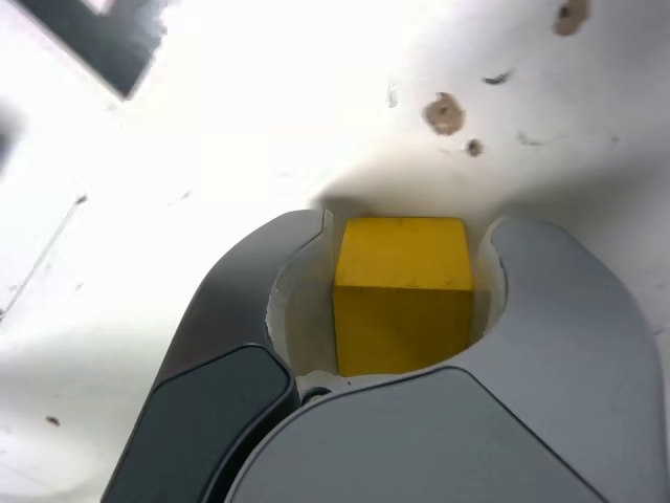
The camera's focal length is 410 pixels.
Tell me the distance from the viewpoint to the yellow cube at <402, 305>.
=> approximately 11.7 cm
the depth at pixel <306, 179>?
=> approximately 14.6 cm
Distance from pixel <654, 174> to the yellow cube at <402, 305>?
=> approximately 8.9 cm
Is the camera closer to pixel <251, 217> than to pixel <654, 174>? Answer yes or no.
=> no
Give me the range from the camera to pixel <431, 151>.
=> approximately 13.3 cm
